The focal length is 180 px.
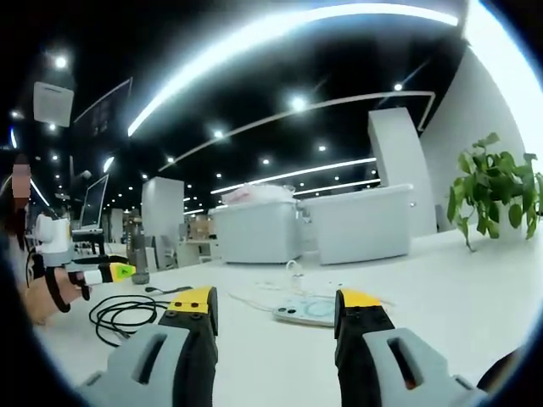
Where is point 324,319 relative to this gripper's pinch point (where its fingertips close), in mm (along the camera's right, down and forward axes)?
(52, 113, 89)

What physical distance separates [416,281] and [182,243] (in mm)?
3904

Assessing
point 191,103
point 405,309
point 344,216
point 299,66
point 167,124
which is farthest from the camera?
point 167,124

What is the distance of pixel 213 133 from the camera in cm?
334.0

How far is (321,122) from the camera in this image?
3378 mm

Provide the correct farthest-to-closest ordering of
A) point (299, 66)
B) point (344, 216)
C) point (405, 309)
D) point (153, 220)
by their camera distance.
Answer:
1. point (153, 220)
2. point (299, 66)
3. point (344, 216)
4. point (405, 309)

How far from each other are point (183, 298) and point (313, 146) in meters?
4.53

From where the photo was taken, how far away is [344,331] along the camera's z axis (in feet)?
0.20

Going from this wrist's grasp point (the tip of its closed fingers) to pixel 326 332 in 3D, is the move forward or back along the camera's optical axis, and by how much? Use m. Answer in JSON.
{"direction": "forward", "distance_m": 0.067}

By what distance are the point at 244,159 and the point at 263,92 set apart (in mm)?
2441

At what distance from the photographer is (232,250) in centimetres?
81.6

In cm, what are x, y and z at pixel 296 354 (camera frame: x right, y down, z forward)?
(1.9, 17.7, 15.6)

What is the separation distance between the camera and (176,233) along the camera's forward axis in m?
4.29

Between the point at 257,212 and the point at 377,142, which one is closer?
the point at 257,212

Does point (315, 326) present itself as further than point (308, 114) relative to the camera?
No

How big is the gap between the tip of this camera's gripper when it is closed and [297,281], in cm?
30.4

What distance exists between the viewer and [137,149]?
314.4cm

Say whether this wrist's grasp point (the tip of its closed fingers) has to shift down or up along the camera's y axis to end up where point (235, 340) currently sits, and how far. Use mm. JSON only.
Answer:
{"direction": "down", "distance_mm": 134}

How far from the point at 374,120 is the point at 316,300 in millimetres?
3068

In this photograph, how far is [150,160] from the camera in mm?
3740

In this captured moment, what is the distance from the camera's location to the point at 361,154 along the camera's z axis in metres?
4.54

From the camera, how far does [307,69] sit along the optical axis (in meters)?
2.00

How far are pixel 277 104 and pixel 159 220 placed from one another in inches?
158.39

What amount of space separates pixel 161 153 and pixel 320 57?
399.4cm

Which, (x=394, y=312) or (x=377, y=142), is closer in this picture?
(x=394, y=312)

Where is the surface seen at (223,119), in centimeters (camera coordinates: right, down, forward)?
(-107.4, -159.3, 298.1)

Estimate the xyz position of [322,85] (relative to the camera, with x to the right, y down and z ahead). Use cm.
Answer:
(65.7, -185.6, 230.5)
